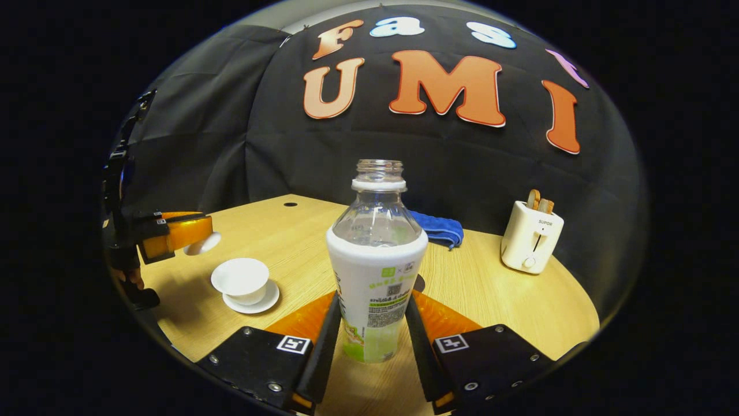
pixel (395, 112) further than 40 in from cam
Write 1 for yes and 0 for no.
0
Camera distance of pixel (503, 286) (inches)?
The depth of pixel (503, 286) is 10.3 in.
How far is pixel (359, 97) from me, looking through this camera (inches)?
As far as I can tell, pixel (359, 97) is 19.4 in from the camera.
